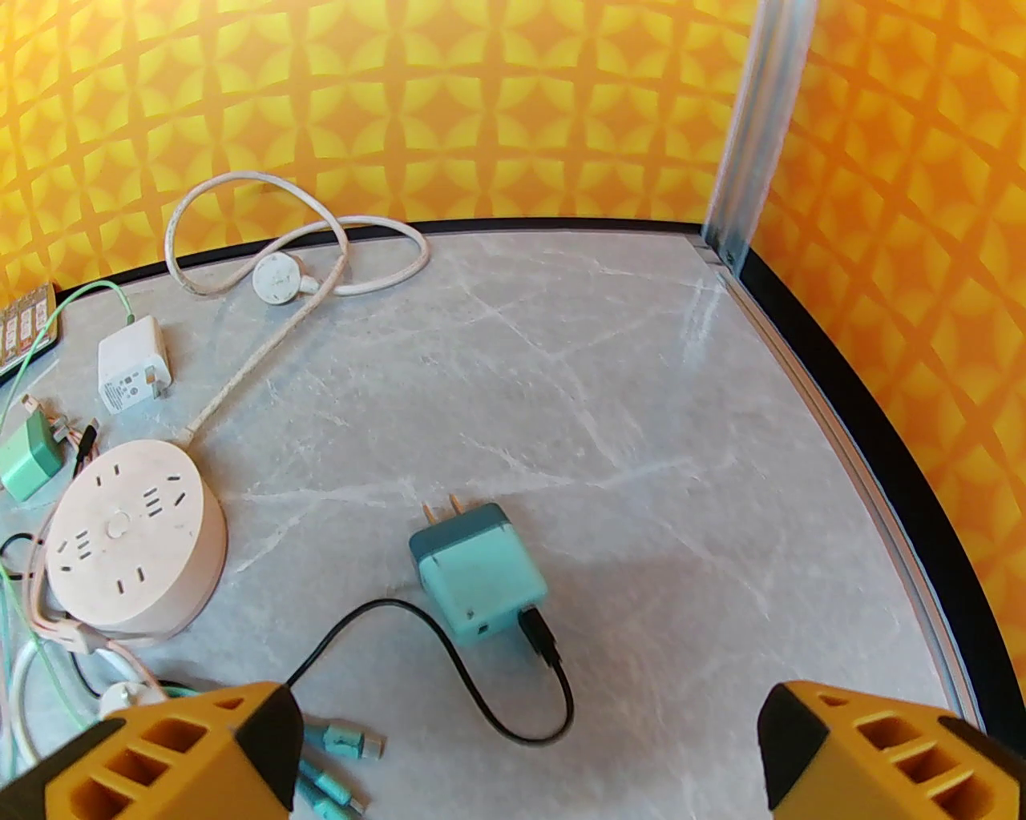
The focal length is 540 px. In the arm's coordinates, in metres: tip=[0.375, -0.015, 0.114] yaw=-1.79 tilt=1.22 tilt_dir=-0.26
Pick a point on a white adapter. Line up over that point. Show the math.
White adapter: pixel (131, 364)
Going straight down, the gripper lands at: (494, 769)
Offset right in the image: about -0.227 m
Offset up in the image: about 0.184 m
Image right, in the arm's axes = (cos(yaw), sin(yaw)) = (cos(-1.79), sin(-1.79)) = (-0.217, -0.976)
Image up, in the arm's axes = (-sin(yaw), cos(yaw)) = (0.976, -0.217)
Move = offset right * image right + offset up * image up = -0.227 * (-0.217, -0.976) + 0.184 * (0.976, -0.217) = (0.229, 0.182) m
Target = tip + move = (0.375, -0.015) + (0.229, 0.182) = (0.604, 0.167) m
Length of the move = sqrt(0.229^2 + 0.182^2) = 0.293 m
Already lined up (within 0.02 m)? 0.293 >= 0.02, so no
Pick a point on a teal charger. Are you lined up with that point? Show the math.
Teal charger: pixel (479, 572)
Going straight down, the gripper lands at: (494, 769)
Offset right in the image: about -0.007 m
Offset up in the image: about 0.070 m
Image right, in the arm's axes = (cos(yaw), sin(yaw)) = (cos(-1.79), sin(-1.79)) = (-0.217, -0.976)
Image up, in the arm's axes = (-sin(yaw), cos(yaw)) = (0.976, -0.217)
Move = offset right * image right + offset up * image up = -0.007 * (-0.217, -0.976) + 0.070 * (0.976, -0.217) = (0.070, -0.008) m
Target = tip + move = (0.375, -0.015) + (0.070, -0.008) = (0.445, -0.023) m
Length of the move = sqrt(0.070^2 + (-0.008)^2) = 0.070 m
Lined up (within 0.02 m)? 0.070 >= 0.02, so no
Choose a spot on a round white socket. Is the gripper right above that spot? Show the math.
Round white socket: pixel (131, 533)
Going straight down, the gripper lands at: (494, 769)
Offset right in the image: about -0.163 m
Offset up in the image: about 0.070 m
Image right, in the arm's axes = (cos(yaw), sin(yaw)) = (cos(-1.79), sin(-1.79)) = (-0.217, -0.976)
Image up, in the arm's axes = (-sin(yaw), cos(yaw)) = (0.976, -0.217)
Move = offset right * image right + offset up * image up = -0.163 * (-0.217, -0.976) + 0.070 * (0.976, -0.217) = (0.104, 0.144) m
Target = tip + move = (0.375, -0.015) + (0.104, 0.144) = (0.479, 0.129) m
Length of the move = sqrt(0.104^2 + 0.144^2) = 0.178 m
Lined up (within 0.02 m)? 0.178 >= 0.02, so no
